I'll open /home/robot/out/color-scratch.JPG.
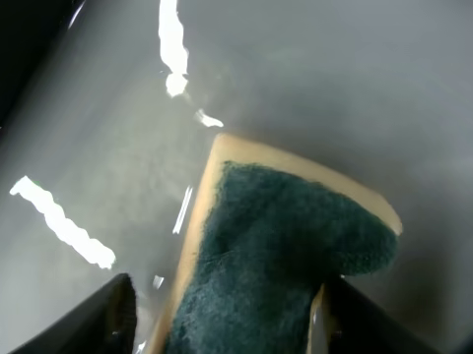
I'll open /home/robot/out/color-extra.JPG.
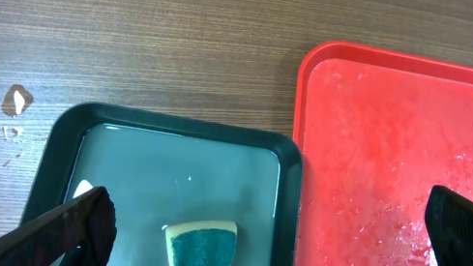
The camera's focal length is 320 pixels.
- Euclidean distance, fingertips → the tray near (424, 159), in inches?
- 10.9 inches.
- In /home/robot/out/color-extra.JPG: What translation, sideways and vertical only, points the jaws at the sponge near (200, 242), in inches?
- Left: 2.0 inches, then down: 5.0 inches.
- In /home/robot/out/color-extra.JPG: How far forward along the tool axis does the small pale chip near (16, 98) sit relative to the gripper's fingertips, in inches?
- 6.3 inches.
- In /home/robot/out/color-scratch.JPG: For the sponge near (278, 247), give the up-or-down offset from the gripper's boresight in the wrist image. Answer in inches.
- Up: 0.8 inches.
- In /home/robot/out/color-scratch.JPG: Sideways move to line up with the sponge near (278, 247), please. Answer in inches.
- Right: 0.5 inches.
